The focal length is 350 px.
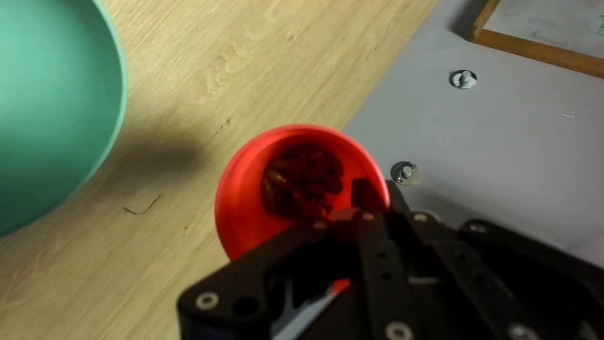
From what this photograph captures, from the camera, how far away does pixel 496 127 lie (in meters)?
0.86

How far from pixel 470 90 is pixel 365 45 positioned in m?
0.47

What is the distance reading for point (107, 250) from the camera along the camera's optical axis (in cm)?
32.3

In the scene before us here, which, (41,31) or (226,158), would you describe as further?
(226,158)

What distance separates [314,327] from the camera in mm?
81

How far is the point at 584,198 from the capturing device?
0.76m

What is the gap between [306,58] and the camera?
450mm

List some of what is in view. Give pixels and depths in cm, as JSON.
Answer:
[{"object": "bowl", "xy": [51, 104], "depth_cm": 20.8}]

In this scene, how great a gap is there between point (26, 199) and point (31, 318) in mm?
166

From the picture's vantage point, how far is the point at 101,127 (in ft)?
0.65

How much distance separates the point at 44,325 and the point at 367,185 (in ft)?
1.05

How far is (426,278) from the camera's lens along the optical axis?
0.10 m

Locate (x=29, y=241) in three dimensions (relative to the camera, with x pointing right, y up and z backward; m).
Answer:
(-0.205, -0.052, -0.259)

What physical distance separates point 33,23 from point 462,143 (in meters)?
0.88

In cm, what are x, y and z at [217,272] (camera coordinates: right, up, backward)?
(-2.4, -2.8, -9.6)

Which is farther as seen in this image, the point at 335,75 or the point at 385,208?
the point at 335,75

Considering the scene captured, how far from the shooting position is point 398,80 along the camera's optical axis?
0.98 metres

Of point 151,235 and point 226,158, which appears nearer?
point 151,235
